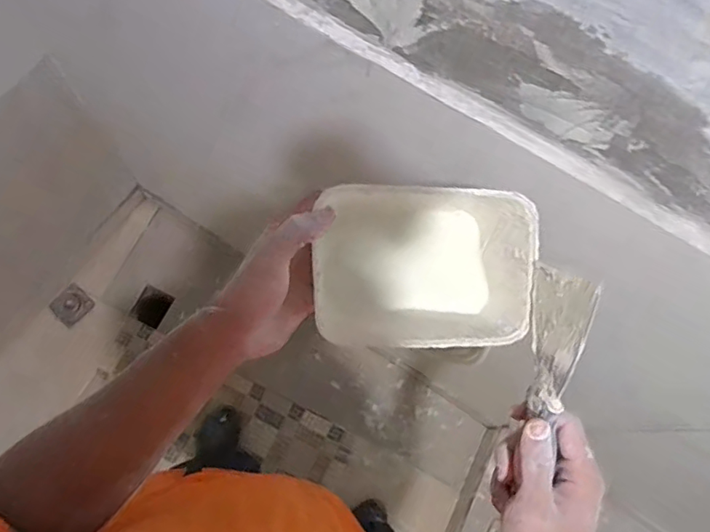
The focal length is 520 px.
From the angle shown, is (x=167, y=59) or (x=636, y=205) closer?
(x=636, y=205)

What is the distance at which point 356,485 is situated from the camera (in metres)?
1.432

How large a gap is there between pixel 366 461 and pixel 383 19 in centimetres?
124.3

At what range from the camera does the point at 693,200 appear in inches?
17.72

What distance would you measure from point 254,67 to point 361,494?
127.3 cm

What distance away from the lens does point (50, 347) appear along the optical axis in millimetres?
1495

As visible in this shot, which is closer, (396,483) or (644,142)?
(644,142)

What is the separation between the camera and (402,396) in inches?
57.99

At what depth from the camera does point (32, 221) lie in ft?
4.281

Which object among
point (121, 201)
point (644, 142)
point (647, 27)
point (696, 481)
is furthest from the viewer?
point (121, 201)

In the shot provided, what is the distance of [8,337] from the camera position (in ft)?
4.575

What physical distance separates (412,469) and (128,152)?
1.185 meters

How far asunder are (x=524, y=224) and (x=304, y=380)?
1.152m

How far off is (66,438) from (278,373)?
43.09 inches

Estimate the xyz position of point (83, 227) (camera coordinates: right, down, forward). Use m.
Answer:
(-0.778, -0.109, 1.435)

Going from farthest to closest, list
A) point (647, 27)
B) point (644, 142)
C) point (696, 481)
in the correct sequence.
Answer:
point (696, 481) > point (644, 142) > point (647, 27)

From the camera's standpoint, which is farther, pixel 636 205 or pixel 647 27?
pixel 636 205

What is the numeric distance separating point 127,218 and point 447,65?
129.6cm

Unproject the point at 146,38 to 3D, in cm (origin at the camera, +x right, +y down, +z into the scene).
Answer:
(-53.0, -57.9, 128.4)

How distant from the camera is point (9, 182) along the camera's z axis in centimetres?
119.2

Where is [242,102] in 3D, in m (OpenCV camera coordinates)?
(-0.348, -0.504, 1.581)

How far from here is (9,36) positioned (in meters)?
0.975

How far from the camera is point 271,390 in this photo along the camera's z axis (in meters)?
1.458
